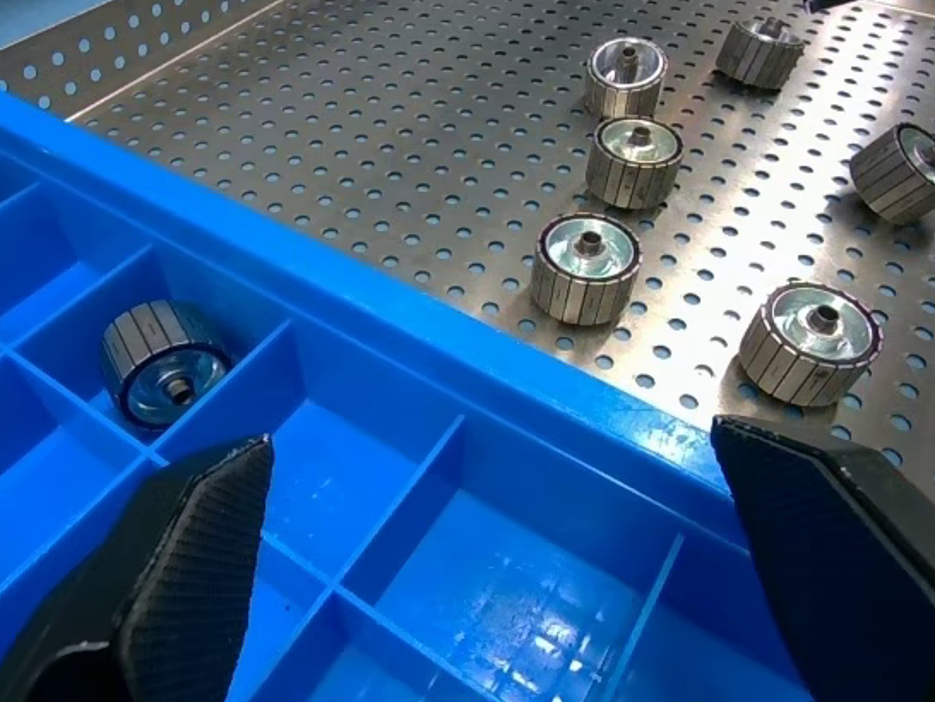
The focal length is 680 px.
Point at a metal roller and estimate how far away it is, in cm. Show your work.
Position in the image: (812, 338)
Edges: (765, 393), (850, 296)
Span in the image = sqrt((850 - 765)**2 + (393 - 296)**2) = 129 px
True span ~ 4.0 cm
Depth = focal length * true span / span in the image = 680 * 4.0 / 129 = 21.1 cm
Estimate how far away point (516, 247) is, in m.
0.26
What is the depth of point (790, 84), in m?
0.34
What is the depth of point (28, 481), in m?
0.18
